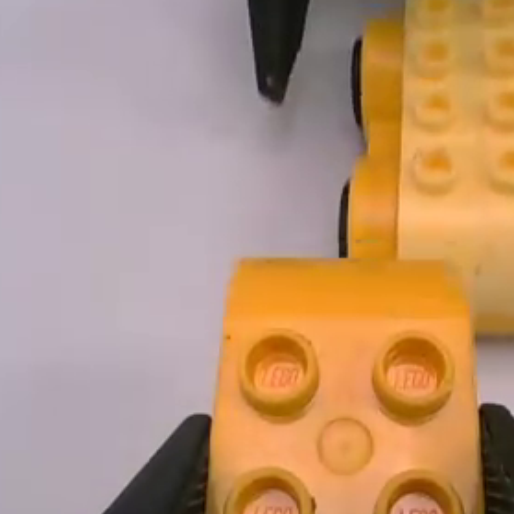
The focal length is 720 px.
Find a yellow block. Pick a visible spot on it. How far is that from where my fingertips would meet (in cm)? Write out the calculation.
Where the fingertips would meet: pixel (345, 452), depth ≈ 9.5 cm
Yellow block: pixel (345, 474), depth ≈ 8.3 cm
Forward = object depth - fingertip depth = 8.3 - 9.5 = -1.2 cm
Right of the fingertips ≈ 0.0 cm
Down from the fingertips ≈ -0.2 cm
Total distance = √(forward² + right² + down²) = √((-1.2)² + 0.0² + (-0.2)²) = 1.2 cm
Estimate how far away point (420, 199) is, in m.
0.150
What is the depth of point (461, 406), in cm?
8.7
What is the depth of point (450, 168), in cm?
15.0
